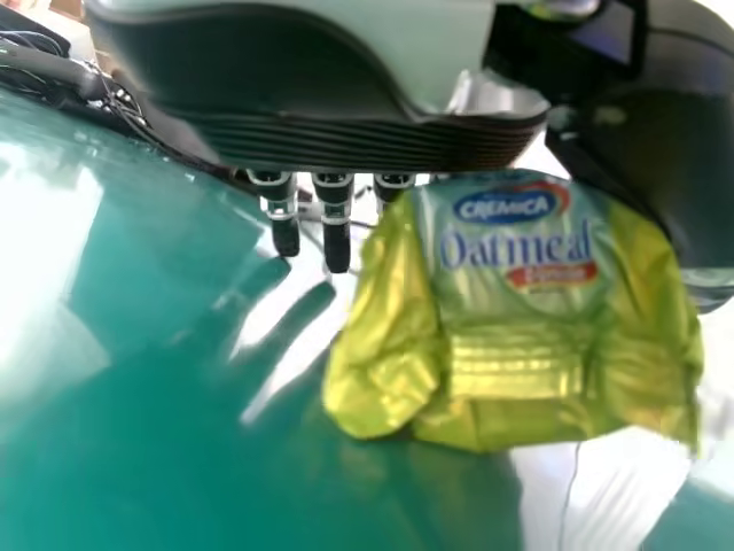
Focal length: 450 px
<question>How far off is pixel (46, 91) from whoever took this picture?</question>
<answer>about 323 millimeters</answer>
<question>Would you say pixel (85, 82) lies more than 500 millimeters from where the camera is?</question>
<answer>no</answer>
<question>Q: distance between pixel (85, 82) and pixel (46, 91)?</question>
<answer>about 38 millimeters</answer>
